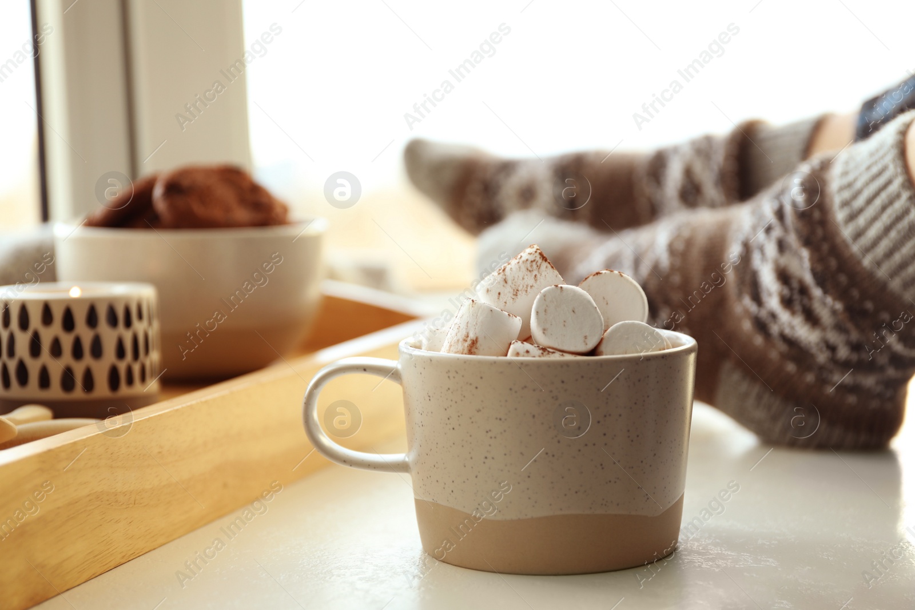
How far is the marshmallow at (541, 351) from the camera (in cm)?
65.4
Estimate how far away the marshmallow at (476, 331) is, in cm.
66.1
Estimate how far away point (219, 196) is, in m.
0.848
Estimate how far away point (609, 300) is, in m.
0.680
